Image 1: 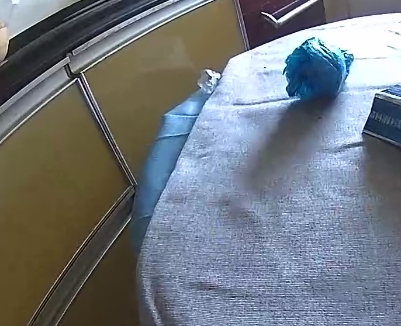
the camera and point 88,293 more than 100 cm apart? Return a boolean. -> False
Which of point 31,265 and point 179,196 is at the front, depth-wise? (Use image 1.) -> Point 179,196
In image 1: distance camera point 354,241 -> 20.5 cm
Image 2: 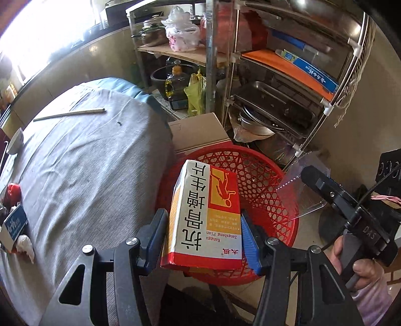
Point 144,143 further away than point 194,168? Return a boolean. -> True
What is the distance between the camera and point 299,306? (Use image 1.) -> 18.0 cm
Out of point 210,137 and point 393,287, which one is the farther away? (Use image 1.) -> Point 210,137
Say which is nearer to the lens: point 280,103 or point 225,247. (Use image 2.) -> Point 225,247
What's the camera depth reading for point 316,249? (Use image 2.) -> 6.0 cm
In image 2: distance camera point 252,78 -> 72.5 cm
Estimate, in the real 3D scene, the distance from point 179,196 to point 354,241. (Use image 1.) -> 14.6 cm
